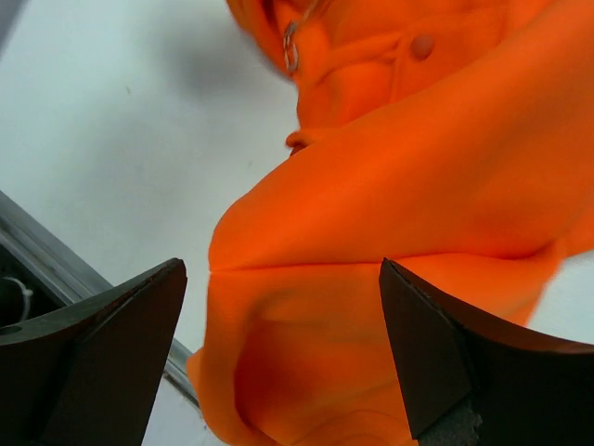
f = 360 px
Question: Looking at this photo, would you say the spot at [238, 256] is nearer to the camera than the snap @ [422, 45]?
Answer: yep

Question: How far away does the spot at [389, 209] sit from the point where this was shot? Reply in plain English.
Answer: Looks like 16.6 centimetres.

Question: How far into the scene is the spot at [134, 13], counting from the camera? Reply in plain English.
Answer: Around 44.3 centimetres.

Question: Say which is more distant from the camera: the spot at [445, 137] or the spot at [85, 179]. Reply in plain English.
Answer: It would be the spot at [85, 179].

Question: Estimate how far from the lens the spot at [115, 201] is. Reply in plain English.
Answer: It's 42.6 centimetres away.

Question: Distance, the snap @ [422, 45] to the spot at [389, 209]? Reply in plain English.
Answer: The distance is about 15.5 centimetres.

